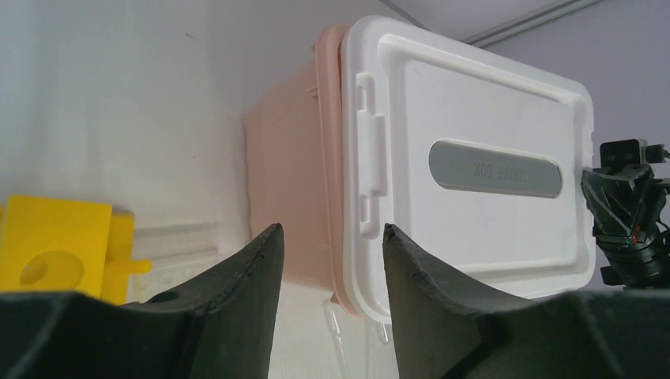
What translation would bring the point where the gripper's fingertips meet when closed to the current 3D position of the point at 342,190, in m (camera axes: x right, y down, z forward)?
(0.005, -0.018, 0.071)

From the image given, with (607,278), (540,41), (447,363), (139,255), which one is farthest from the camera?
(540,41)

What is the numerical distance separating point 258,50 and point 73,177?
220mm

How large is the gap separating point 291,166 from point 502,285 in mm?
193

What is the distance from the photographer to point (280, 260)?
0.133m

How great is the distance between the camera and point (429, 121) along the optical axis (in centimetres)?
24.6

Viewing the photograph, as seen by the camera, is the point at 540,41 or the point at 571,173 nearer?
the point at 571,173

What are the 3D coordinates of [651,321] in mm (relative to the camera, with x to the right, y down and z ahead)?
(30, 12, 32)

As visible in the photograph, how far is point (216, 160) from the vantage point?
31.7 centimetres

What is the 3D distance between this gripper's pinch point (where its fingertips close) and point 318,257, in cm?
9.5

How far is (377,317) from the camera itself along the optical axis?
0.213 m

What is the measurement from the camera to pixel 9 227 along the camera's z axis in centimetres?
14.4

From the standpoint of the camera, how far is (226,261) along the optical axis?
3.97 inches

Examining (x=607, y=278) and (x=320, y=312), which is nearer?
(x=320, y=312)

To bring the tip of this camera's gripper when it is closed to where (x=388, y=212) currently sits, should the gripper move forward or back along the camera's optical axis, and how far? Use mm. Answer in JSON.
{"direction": "forward", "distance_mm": 69}

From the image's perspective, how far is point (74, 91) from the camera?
0.241 meters

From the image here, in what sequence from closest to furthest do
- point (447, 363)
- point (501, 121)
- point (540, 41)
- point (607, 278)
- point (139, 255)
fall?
point (447, 363) → point (139, 255) → point (501, 121) → point (607, 278) → point (540, 41)

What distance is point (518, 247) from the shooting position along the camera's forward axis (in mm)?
281

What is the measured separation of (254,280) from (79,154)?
0.728 feet

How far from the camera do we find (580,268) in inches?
12.95

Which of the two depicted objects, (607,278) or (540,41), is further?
(540,41)

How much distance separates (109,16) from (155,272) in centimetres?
20.5

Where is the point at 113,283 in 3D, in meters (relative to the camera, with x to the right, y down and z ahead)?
(-0.155, 0.065, 0.234)

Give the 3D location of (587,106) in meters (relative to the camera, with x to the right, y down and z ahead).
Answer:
(0.258, -0.086, 0.345)

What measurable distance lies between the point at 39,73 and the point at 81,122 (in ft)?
0.123

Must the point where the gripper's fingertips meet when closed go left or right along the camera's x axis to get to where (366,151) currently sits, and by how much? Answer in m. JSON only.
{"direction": "right", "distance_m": 0.021}

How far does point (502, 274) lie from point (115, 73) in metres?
0.343
